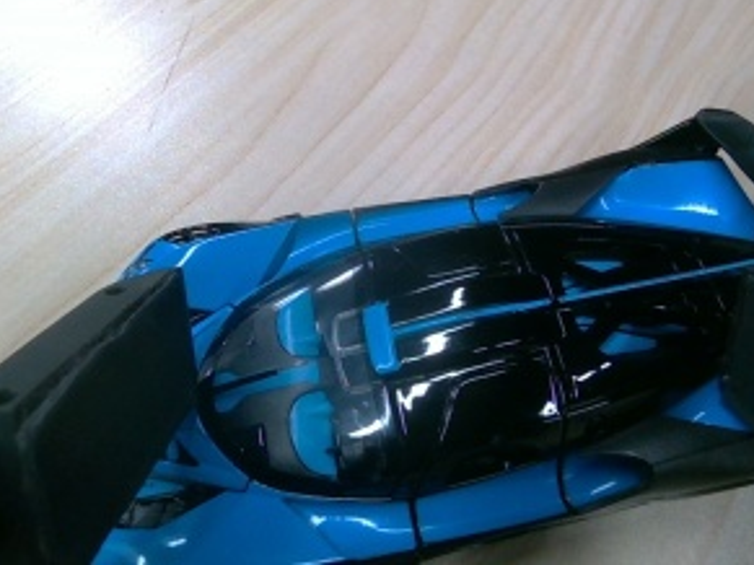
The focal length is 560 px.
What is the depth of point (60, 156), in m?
0.147
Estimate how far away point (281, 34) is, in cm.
17.1
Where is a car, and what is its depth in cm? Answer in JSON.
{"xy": [459, 345], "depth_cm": 8.8}
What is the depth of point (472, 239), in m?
0.100
